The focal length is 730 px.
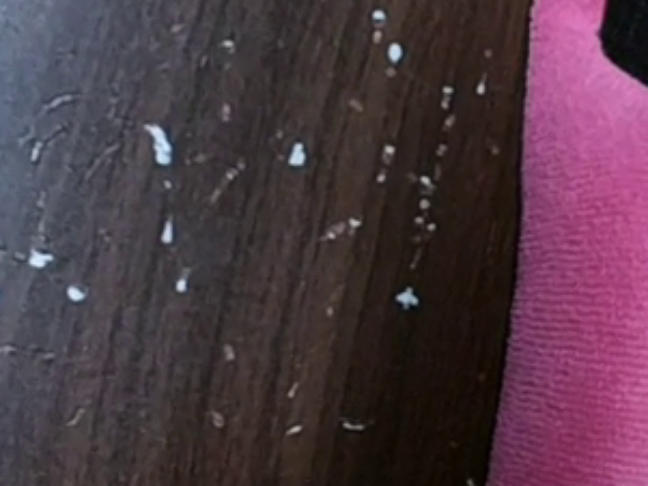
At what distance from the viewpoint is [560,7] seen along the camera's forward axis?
4.57 inches

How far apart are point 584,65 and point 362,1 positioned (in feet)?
0.12

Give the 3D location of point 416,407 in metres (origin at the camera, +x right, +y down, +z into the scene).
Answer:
(0.015, 0.028, 0.120)

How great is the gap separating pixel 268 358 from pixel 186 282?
17 mm

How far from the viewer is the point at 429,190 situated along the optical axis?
11.8 cm

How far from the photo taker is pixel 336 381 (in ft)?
0.38

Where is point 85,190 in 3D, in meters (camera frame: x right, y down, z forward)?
(-0.036, -0.007, 0.105)

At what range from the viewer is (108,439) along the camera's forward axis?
10.7cm

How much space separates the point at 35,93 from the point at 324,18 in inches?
1.83

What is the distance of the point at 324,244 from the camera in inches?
4.51

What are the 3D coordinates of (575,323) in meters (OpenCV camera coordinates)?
(0.036, 0.012, 0.100)

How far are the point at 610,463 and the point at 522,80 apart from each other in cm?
6.6

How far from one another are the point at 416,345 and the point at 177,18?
6.4 centimetres

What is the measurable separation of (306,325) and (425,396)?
0.02m

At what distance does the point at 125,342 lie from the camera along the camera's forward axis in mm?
108

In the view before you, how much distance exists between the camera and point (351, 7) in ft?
0.37

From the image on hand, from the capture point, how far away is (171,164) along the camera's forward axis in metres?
0.11

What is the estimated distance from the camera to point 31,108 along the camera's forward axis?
102mm
